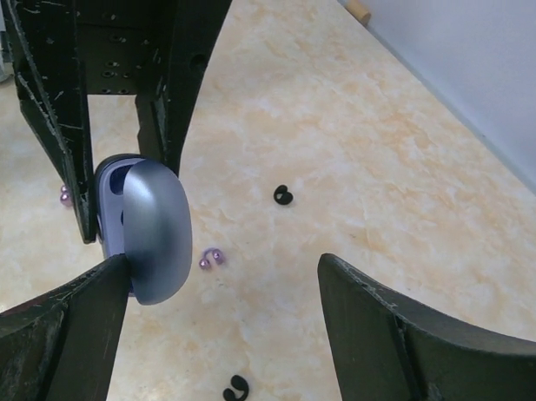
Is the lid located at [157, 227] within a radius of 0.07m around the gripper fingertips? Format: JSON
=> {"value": true}
